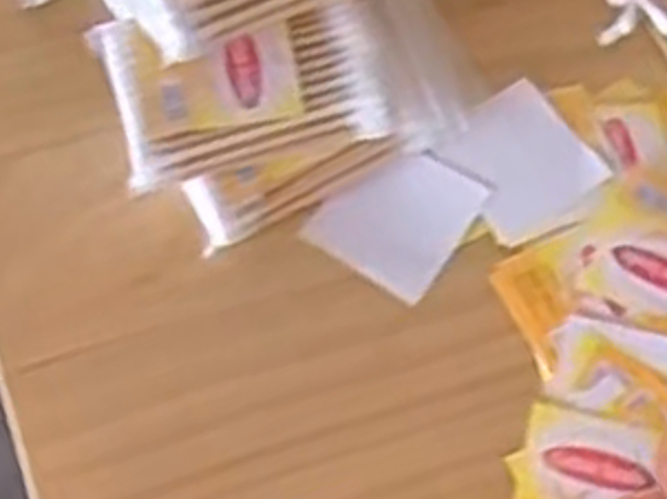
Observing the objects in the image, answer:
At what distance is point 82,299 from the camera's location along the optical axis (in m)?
0.381

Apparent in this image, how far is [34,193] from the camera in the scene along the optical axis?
0.393 m

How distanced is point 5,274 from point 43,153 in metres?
0.041

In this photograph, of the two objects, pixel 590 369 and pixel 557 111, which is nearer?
pixel 590 369

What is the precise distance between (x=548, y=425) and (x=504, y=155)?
8.4cm

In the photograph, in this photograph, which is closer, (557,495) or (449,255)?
(557,495)

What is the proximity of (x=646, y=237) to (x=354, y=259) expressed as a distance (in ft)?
0.269

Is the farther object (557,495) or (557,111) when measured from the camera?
(557,111)

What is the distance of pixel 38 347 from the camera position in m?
0.370

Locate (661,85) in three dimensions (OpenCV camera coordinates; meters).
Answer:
(0.100, -0.050, 0.418)

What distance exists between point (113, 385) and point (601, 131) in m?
0.159

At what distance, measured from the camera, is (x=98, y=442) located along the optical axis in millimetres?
360

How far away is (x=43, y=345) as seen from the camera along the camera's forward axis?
371 millimetres

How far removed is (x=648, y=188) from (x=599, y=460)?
3.24 inches

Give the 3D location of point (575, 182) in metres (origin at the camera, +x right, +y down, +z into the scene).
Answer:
(0.070, -0.019, 0.396)

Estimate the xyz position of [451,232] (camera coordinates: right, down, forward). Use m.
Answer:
(0.034, -0.005, 0.389)

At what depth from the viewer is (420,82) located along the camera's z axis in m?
0.388

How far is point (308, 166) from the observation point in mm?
381

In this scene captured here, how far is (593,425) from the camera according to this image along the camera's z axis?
0.361 metres

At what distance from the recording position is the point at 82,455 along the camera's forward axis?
0.357 metres

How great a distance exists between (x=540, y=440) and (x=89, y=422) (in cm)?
11.9
